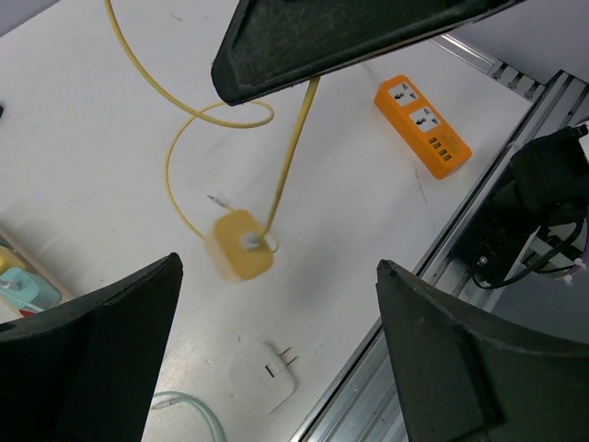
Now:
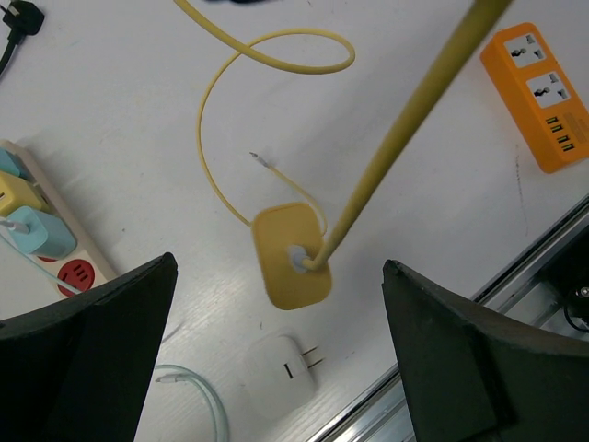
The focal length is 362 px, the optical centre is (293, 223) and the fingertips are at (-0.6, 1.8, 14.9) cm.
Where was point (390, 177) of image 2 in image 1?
[323, 199]
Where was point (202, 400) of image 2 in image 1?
[197, 416]
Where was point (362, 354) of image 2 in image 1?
[328, 345]
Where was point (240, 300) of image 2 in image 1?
[217, 321]
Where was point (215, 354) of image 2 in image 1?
[203, 373]
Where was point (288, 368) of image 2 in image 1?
[269, 369]
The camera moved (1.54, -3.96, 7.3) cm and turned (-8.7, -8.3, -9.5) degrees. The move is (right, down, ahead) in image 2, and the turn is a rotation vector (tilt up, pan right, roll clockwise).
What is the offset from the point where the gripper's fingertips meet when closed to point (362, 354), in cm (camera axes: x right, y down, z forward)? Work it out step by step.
Match in image 1: (328, 345)
Lens distortion: small
Corrected for the turn = (328, 345) rotated by (8.7, 8.3, 9.5) degrees = (363, 297)
Disparity in y = 297 - 354 = -57 px
Pixels from centre = 297 - 223 = 74 px
Depth = (focal length * move down - pixels from centre * move ahead) / disparity = (362 * (-3.96) - 74 * 7.3) / (-57) = (-1433.52 - 540.2) / (-57) = -1973.72 / (-57) = 34.6 cm
Right of the camera ≈ 6.6 cm
Down from the camera ≈ 12.7 cm
Offset = (right, down, depth) - fingertips = (6.6, 12.7, 34.6) - (-0.6, 1.8, 14.9) = (7.2, 10.9, 19.7) cm
Would the fingertips close on that exact spot? no
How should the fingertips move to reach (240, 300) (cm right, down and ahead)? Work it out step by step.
Match in image 1: (217, 321)
Lens distortion: small
Corrected for the turn = (217, 321) rotated by (8.7, 8.3, 9.5) degrees = (262, 254)
Disparity in y = 254 - 300 = -46 px
Pixels from centre = 254 - 223 = 31 px
Depth = (focal length * move down - pixels from centre * move ahead) / disparity = (362 * (-3.96) - 31 * 7.3) / (-46) = (-1433.52 - 226.3) / (-46) = -1659.82 / (-46) = 36.1 cm
Right of the camera = (x - centre x) * depth / focal length = (240 - 293) * 36.1 / 362 = -5.3 cm
Down from the camera = (y - centre y) * depth / focal length = (300 - 223) * 36.1 / 362 = 7.7 cm
Offset = (right, down, depth) - fingertips = (-5.3, 7.7, 36.1) - (-0.6, 1.8, 14.9) = (-4.7, 5.9, 21.2) cm
Would the fingertips close on that exact spot? no
